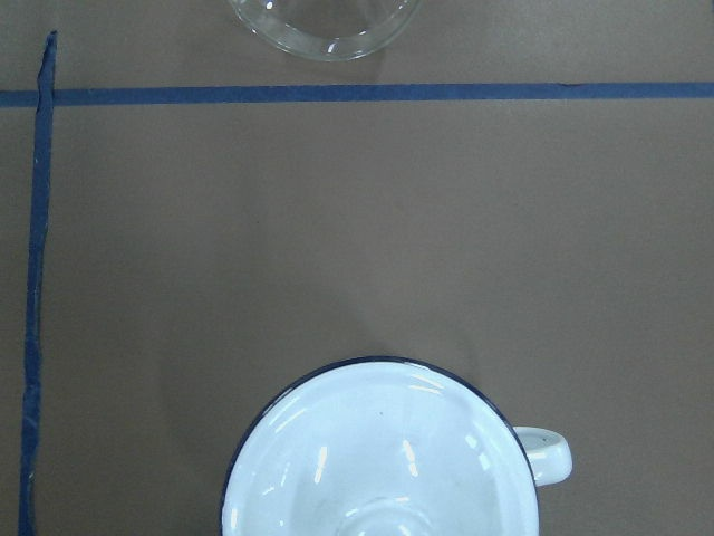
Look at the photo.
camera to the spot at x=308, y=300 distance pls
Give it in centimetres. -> 29.2 cm
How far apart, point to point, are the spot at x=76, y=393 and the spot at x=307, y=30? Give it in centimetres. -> 24.5 cm
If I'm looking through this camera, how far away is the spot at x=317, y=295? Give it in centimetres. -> 29.2 cm
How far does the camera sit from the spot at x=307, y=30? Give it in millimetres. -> 305 mm
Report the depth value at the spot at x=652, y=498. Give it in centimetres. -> 28.7 cm
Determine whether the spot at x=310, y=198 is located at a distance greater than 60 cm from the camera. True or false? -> false
